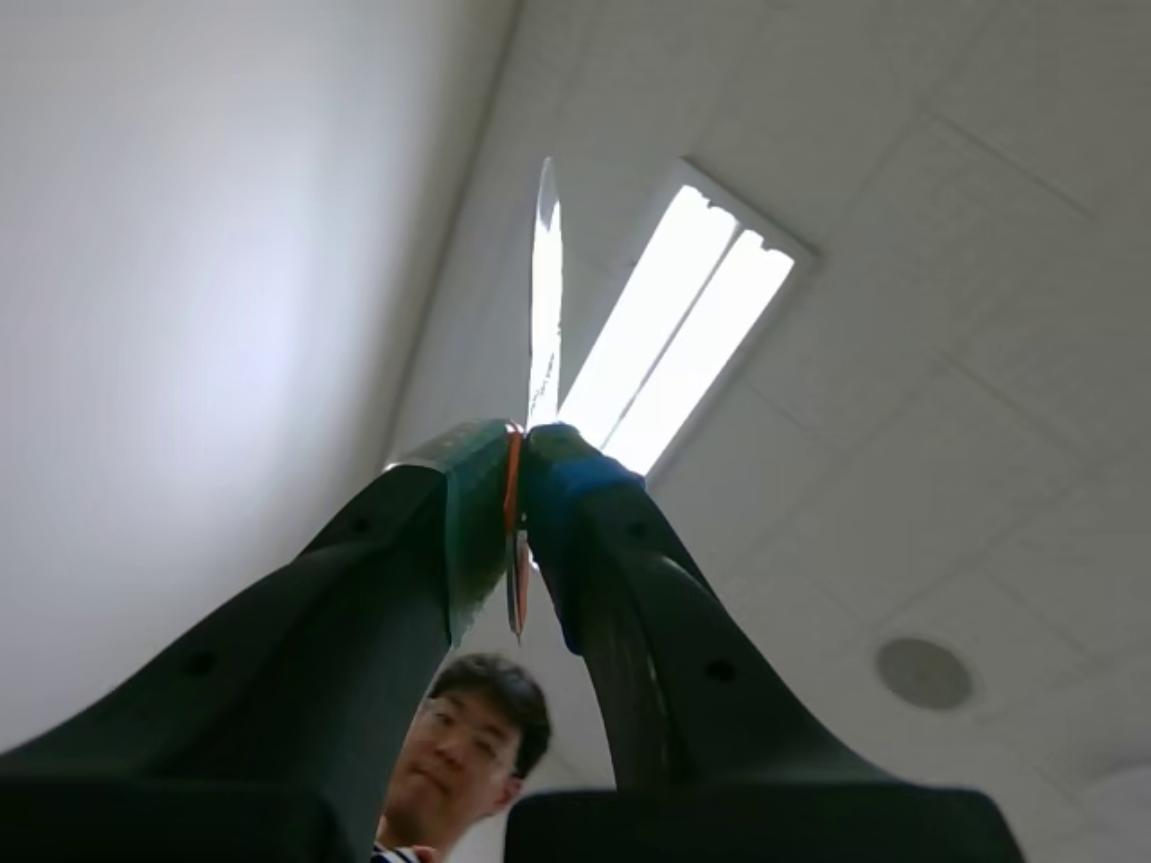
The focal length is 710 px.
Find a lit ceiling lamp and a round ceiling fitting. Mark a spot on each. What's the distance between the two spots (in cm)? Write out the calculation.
Lit ceiling lamp: at (684, 333), depth ≈ 149.6 cm
Round ceiling fitting: at (923, 673), depth ≈ 155.3 cm
Offset across the image ≈ 92.4 cm
Depth offset = 155.3 - 149.6 = 5.7 cm
Distance = sqrt(offset across the image^2 + depth offset^2) = sqrt(92.4^2 + 5.7^2) = 92.6 cm
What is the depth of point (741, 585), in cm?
172.5
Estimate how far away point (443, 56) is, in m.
1.278
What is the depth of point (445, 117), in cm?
139.0
